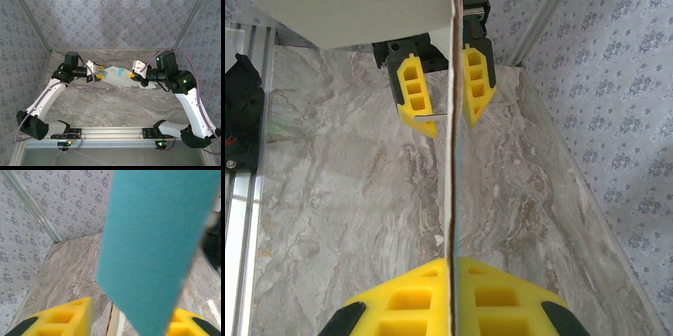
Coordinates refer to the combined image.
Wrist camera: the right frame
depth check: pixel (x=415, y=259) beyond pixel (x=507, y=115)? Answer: No.
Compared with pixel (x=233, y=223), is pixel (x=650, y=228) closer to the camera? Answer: No.
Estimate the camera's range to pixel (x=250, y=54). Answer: Approximately 0.61 m.
